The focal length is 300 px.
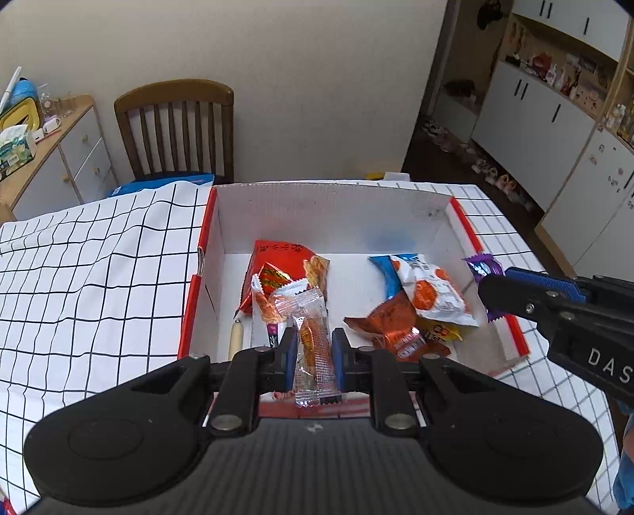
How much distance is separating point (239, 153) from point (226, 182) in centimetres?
16.8

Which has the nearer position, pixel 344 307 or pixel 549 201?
pixel 344 307

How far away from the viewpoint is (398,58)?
0.90 meters

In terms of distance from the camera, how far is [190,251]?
0.36 m

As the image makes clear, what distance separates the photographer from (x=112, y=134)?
83.8 centimetres

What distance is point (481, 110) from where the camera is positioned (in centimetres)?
194.3

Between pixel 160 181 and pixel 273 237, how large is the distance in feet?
2.70

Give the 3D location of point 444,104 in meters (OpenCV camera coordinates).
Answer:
(1.273, -1.550, 2.379)

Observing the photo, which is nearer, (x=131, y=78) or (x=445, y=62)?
(x=131, y=78)

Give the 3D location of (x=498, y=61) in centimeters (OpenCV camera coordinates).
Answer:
(145.5, -159.2, 157.7)

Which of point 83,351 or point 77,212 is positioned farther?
point 77,212

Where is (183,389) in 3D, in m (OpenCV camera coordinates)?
(-0.036, 0.035, 0.072)

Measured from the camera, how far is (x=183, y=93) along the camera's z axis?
779 millimetres

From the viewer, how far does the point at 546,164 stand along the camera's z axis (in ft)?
4.87

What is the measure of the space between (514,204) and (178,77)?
7.585ft

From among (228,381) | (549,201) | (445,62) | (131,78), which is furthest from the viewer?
(445,62)

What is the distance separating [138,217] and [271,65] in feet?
2.54

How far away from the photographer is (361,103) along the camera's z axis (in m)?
1.04

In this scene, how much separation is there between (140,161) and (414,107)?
113.5 cm

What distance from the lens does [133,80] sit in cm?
71.9

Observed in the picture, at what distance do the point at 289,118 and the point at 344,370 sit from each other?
110.1 cm

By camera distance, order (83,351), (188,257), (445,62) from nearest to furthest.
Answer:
(83,351) → (188,257) → (445,62)

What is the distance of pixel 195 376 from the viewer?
0.264ft
